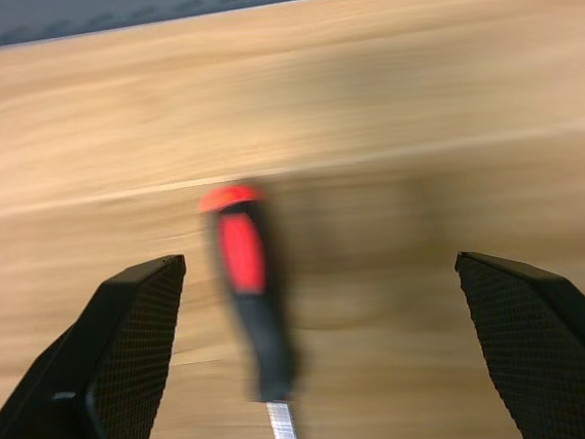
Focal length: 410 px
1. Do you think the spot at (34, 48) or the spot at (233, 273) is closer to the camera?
the spot at (233, 273)
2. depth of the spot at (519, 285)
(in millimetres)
approximately 78 mm
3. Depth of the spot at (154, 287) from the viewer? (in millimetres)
approximately 82 mm
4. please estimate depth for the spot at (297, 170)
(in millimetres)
approximately 183 mm
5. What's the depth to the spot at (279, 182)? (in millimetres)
approximately 182 mm
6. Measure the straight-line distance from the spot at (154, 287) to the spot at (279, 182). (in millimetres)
approximately 106 mm
